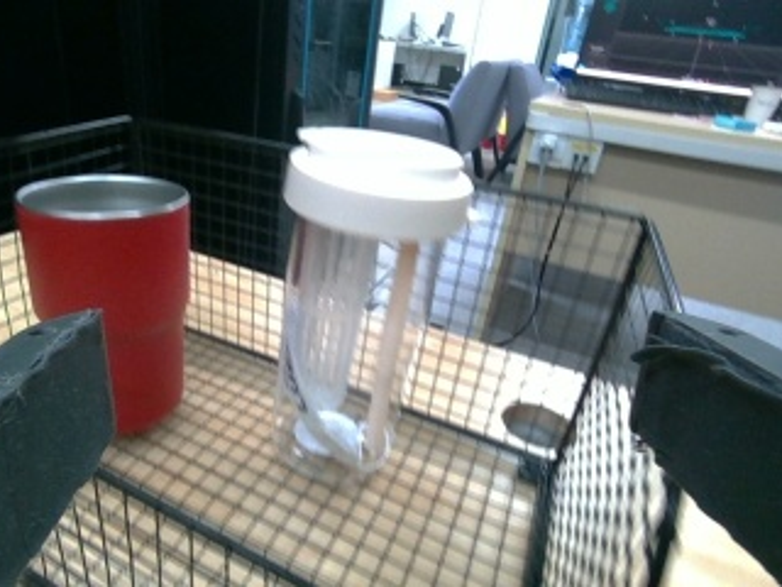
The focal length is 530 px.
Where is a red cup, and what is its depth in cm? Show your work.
Pixel: (101, 223)
Endpoints: (35, 304), (184, 304)
Size in pixels = 184 - 35 = 149 px
True size ≈ 7.4 cm
Distance from the camera = focal length · true size / size in pixels = 530 · 7.4 / 149 = 26.3 cm
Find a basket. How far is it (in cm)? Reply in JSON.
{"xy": [458, 524], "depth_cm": 28.1}
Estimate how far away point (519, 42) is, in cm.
401.4
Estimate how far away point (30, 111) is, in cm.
123.8
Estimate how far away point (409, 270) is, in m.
0.232
